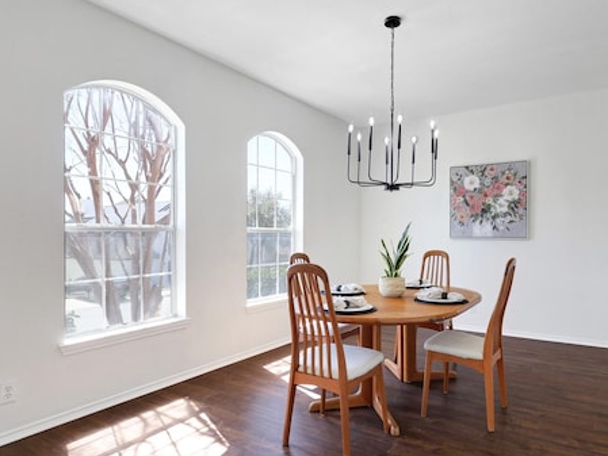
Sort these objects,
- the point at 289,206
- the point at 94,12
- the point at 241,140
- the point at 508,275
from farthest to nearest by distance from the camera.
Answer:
the point at 289,206 → the point at 241,140 → the point at 94,12 → the point at 508,275

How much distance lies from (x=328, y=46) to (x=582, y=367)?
138 inches

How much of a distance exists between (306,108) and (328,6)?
212 centimetres

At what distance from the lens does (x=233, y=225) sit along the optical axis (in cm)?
386

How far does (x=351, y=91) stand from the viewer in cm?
431

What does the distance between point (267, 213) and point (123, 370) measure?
6.44 feet

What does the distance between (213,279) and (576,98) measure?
13.6ft

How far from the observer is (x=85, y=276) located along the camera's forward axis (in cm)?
290

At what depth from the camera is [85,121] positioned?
116 inches

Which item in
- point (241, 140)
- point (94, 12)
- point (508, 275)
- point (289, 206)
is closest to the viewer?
point (508, 275)

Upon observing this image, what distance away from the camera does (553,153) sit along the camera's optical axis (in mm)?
4264

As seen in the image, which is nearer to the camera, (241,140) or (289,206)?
(241,140)

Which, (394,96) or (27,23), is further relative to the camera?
(394,96)

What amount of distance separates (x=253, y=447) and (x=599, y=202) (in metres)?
4.03

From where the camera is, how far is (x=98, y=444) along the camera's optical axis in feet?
7.90

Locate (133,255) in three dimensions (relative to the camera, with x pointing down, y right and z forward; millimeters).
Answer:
(203, -1248, 3190)

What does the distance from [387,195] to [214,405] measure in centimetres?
355

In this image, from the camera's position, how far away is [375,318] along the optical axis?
7.36 ft

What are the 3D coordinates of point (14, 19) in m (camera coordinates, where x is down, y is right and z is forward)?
(-1.19, -1.64, 2.54)

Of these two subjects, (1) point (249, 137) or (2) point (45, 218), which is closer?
(2) point (45, 218)

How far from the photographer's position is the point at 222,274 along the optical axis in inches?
148

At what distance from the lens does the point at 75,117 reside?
289cm

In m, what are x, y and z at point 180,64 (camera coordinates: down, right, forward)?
(-1.31, -0.97, 3.42)
